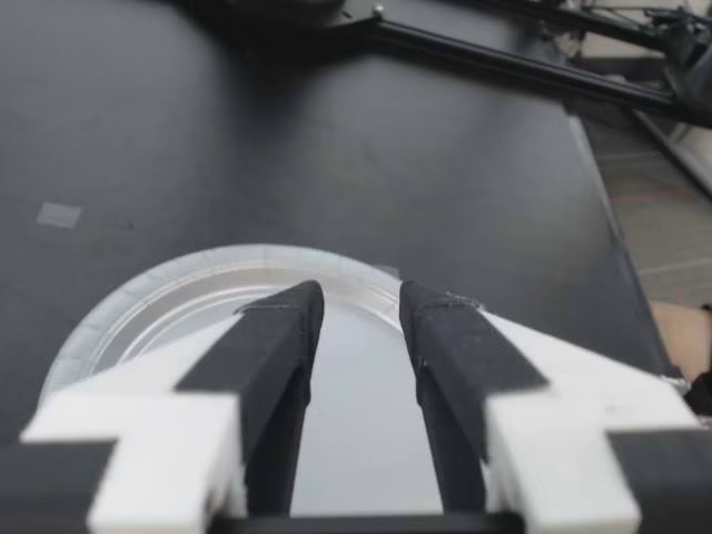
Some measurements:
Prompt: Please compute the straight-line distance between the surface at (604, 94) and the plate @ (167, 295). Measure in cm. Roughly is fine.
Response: 55

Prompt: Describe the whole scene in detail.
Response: A gripper with dark fingers and white parts reaches over a silvery round plate on a black tabletop. A small grey square patch is on the table to the left of the plate, and black bars run across the top of the view. Past the table's right edge, a floor and a bit of what looks like skin can be seen.

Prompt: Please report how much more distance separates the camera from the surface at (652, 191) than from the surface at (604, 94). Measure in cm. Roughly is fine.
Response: 124

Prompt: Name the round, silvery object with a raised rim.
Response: A plate

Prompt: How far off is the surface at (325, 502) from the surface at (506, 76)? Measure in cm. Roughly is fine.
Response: 51

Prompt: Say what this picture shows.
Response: A black and white gripper is held over a round silvery plate on a black table.

